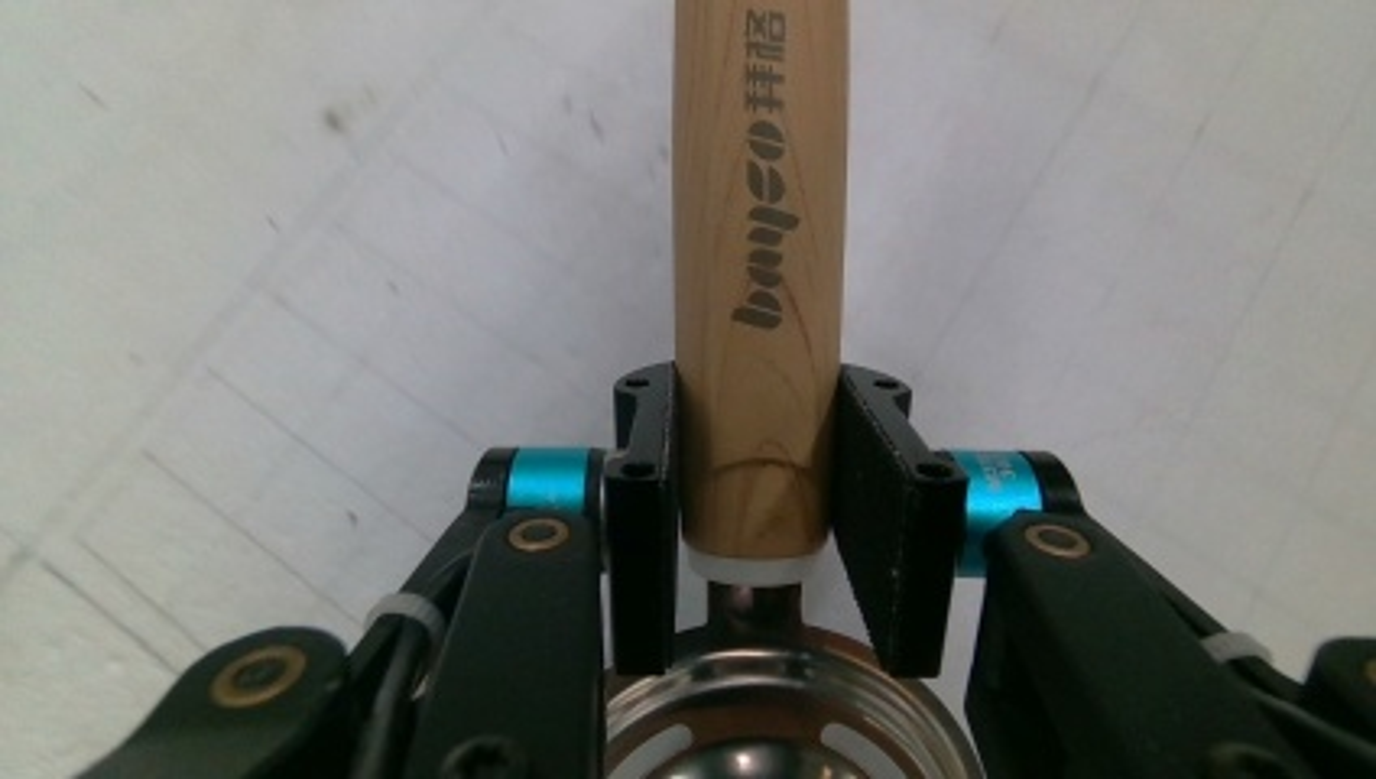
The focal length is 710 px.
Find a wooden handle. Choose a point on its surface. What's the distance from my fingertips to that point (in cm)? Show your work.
Where the fingertips would meet: pixel (748, 436), depth ≈ 11.4 cm
Wooden handle: pixel (757, 47), depth ≈ 8.3 cm
Forward = object depth - fingertip depth = 8.3 - 11.4 = -3.1 cm
Right of the fingertips ≈ -0.1 cm
Down from the fingertips ≈ -4.8 cm
Distance = √(forward² + right² + down²) = √((-3.1)² + (-0.1)² + (-4.8)²) = 5.7 cm
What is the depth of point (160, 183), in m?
0.157
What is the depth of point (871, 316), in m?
0.144
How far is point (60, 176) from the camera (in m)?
0.158
